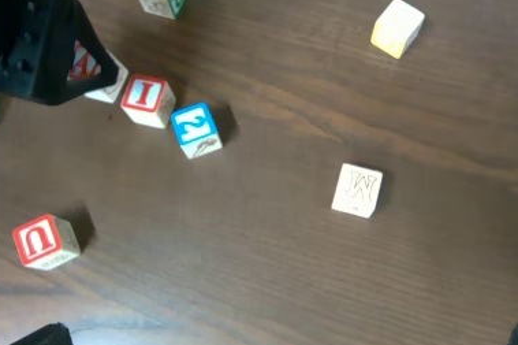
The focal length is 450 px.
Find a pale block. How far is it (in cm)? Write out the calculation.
Position in the image: (357, 195)
Endpoints: (351, 214), (363, 167)
Apparent size = sqrt((363 - 351)**2 + (214 - 167)**2) = 49 px
Physical size ~ 3.5 cm
Distance = focal length * physical size / apparent size = 450 * 3.5 / 49 = 32.1 cm
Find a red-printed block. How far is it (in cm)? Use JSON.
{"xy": [47, 244], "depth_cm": 31.9}
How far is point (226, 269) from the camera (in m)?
0.341
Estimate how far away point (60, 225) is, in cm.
33.3
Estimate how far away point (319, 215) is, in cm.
35.1
